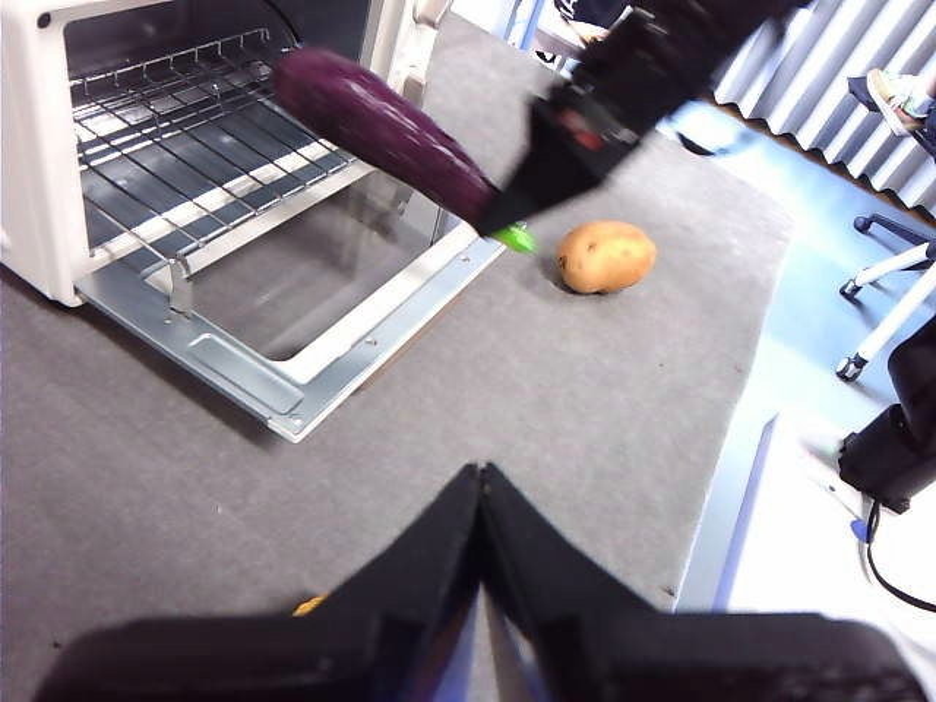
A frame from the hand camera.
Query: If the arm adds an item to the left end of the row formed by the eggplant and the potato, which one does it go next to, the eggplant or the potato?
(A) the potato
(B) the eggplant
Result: B
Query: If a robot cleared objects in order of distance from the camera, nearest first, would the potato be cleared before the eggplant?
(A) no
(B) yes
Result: A
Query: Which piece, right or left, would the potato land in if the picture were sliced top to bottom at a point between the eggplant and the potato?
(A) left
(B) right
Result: B
